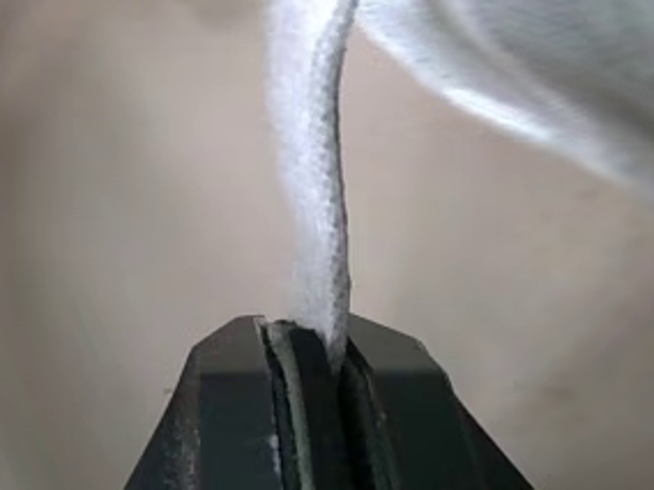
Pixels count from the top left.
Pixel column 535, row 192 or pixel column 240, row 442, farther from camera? Of pixel column 535, row 192 and pixel column 240, row 442, the one with the larger depth is pixel column 535, row 192.
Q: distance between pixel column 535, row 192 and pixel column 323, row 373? A string stretched from pixel column 535, row 192 to pixel column 323, row 373 would measure 7.1 cm.
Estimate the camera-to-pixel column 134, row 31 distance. Pixel column 134, row 31 sits 22.4 cm from the camera.
